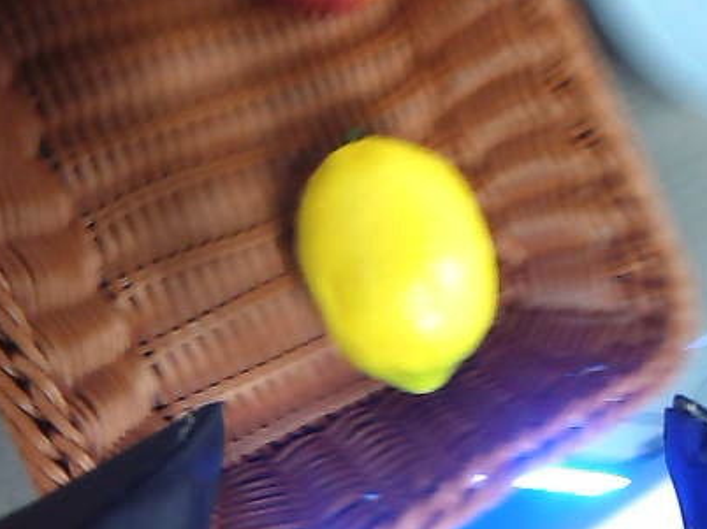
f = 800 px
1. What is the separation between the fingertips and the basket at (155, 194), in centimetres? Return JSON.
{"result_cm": 16.0}
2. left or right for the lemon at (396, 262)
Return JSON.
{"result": "left"}
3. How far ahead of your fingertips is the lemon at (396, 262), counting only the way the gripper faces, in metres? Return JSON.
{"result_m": 0.097}
